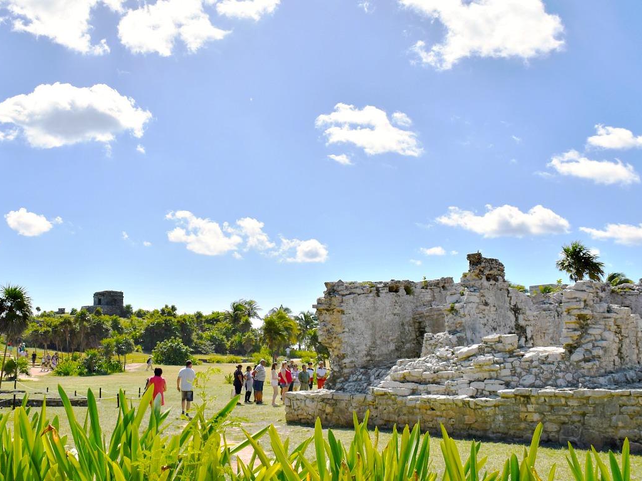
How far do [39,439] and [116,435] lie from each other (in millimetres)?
376

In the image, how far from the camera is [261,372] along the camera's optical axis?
15.3m

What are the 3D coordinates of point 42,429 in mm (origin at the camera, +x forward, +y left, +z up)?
(2917, 1528, -1043)

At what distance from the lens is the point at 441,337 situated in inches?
429

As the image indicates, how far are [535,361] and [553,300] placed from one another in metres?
10.5

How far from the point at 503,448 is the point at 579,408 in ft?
3.98

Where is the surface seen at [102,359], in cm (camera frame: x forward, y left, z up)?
(3159, 1295, -705)

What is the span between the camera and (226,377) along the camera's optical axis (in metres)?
23.0

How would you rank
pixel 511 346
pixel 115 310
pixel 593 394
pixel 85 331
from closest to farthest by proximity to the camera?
pixel 593 394 < pixel 511 346 < pixel 85 331 < pixel 115 310

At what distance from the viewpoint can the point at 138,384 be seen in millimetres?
22384

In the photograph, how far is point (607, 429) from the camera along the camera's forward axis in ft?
24.3

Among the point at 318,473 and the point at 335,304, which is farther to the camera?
the point at 335,304

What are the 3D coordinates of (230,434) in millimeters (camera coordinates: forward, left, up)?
(8451, 1429, -3057)

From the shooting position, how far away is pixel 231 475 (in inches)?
100

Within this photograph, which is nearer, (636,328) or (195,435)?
(195,435)

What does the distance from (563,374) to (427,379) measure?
219 centimetres

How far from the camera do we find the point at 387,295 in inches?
516

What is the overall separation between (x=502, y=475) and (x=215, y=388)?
1943 centimetres

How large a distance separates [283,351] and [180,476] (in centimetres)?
4332

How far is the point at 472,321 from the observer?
37.8 ft

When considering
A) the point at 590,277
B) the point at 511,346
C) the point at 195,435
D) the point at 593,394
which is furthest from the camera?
the point at 590,277

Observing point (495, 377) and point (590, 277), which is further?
point (590, 277)

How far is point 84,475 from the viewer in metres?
2.42
